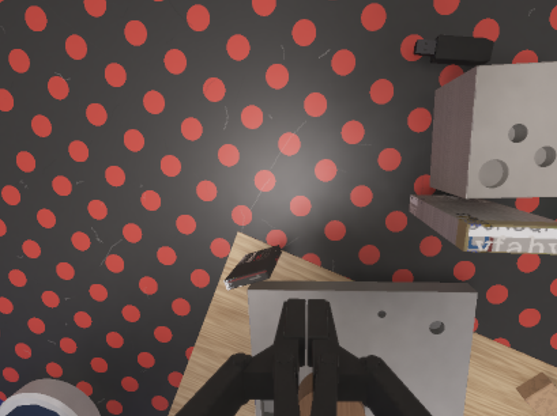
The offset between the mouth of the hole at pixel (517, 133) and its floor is 1.1 centimeters.
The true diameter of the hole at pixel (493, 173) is 1.5 centimeters.
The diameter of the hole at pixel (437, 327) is 1.1 centimeters.
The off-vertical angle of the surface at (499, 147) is 90 degrees.
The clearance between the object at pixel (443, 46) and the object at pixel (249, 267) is 16.1 centimeters.
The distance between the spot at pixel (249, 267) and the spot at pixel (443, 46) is 18.7 centimeters.
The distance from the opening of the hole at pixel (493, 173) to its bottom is 0.6 centimeters.
